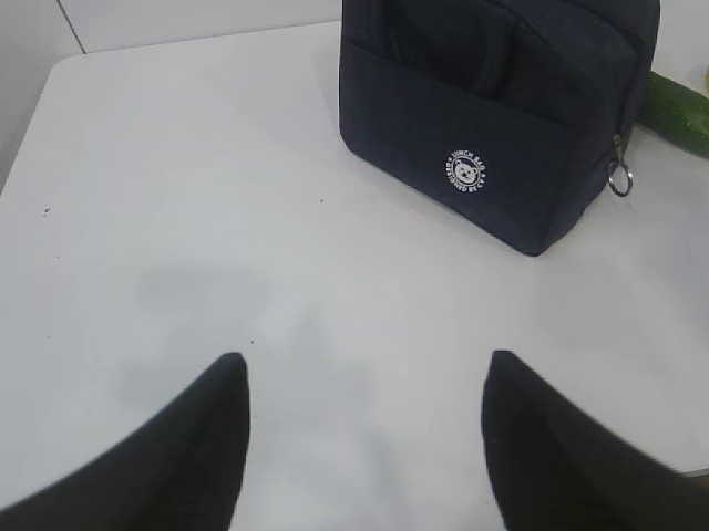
Input: From the camera, how far is the point at [227, 135] in millimetres? Leave out the unit.
Output: 530
Input: Pick the nearer of the point at [521, 472] and the shut lunch bag @ [499, 100].
Output: point at [521, 472]
Input: What's the distance between the shut lunch bag @ [499, 100] and the point at [207, 95] in millimetres? Leave out the unit.
Output: 329
Input: What's the z-distance of the point at [325, 384] from the camera in millimetres? Leave out the unit.
Output: 369
Input: Please tell me the depth of the point at [620, 116] as seen from the camera. [millimetres] Leave out the unit.
Output: 380
Input: Depth estimate for the point at [413, 434], please. [millimetres] Leave out the unit.
Output: 344
Input: Can you tell how far the point at [69, 330] is from the camera in millimetres? Leave out the unit.
Output: 405
Input: Depth reading at the point at [207, 95] in millimetres? Leave out the unit.
Output: 570
